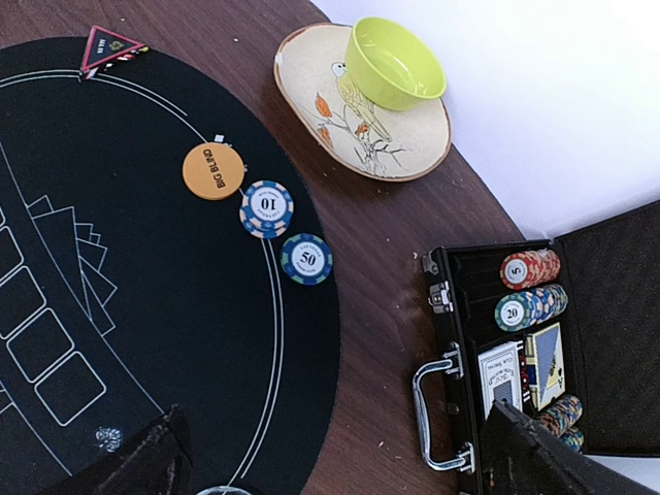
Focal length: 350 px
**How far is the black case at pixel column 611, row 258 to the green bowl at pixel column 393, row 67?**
It's about 336 millimeters.

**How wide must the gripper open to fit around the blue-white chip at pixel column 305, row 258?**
Just about 41 millimeters.

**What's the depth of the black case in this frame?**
The camera is 322 millimeters from the black case.

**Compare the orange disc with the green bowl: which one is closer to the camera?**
It looks like the orange disc is nearer.

